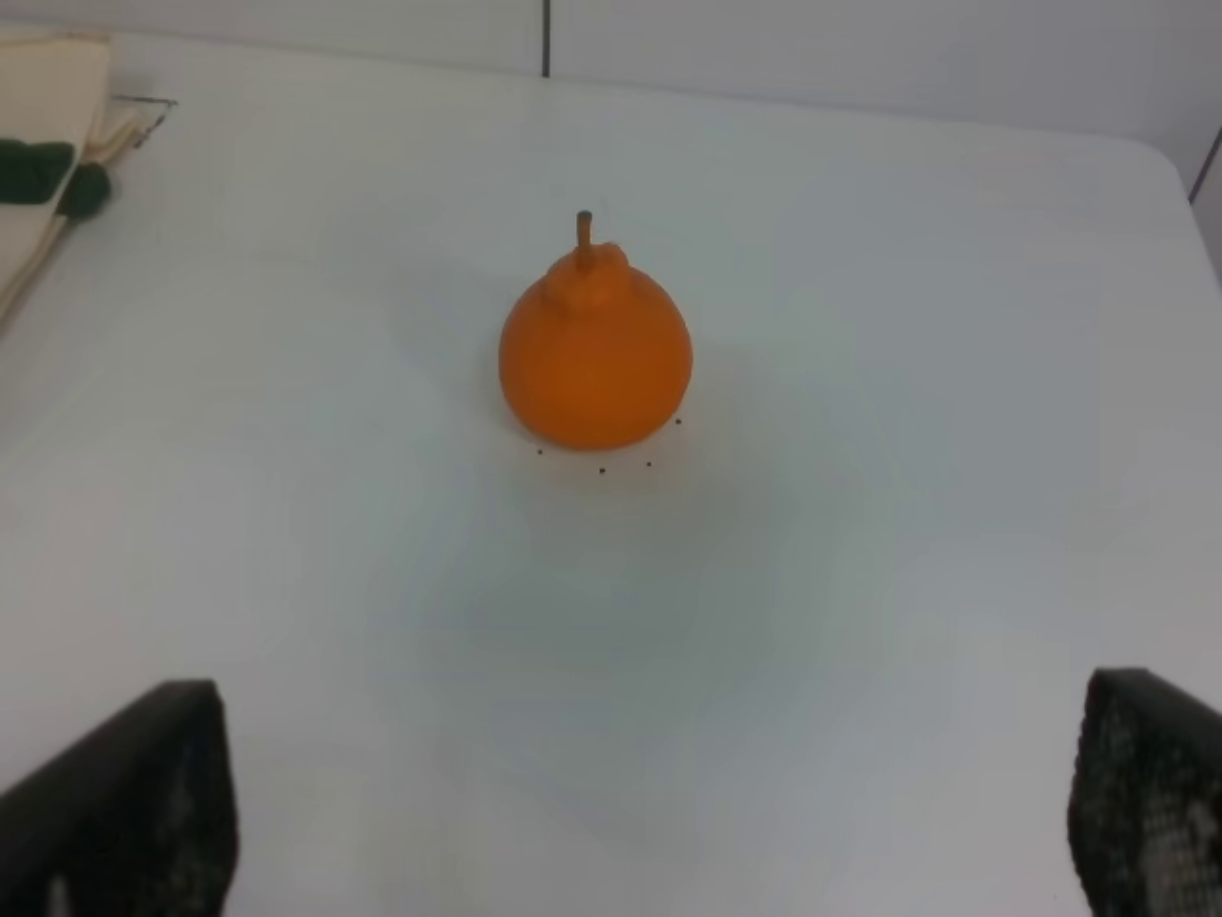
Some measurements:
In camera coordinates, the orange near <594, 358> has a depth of 42.6cm.
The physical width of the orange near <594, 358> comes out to 7.6cm.
